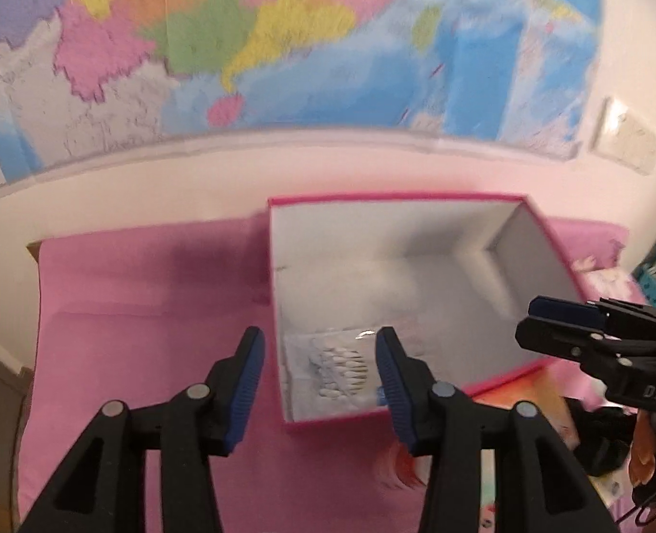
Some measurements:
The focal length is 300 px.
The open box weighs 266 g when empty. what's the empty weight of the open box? The open box weighs 266 g when empty.
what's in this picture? A wrist-camera view of black gripper jaws in front of an open pink-edged box on a pink cloth, with a colorful map on the wall behind.
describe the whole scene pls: An open box with a pale interior and pink edges sits on a pink-covered surface, holding a clear plastic bag of small white-tipped items. Black gripper jaws with blue pads reach in from the bottom, and another black gripper shows at the right. A colorful map hangs on the wall behind, with some mixed clutter at the lower right.
More than 53 centimetres between the camera and the pink-edged box at pixel (499, 197)? No
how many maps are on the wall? There is one map on the wall.
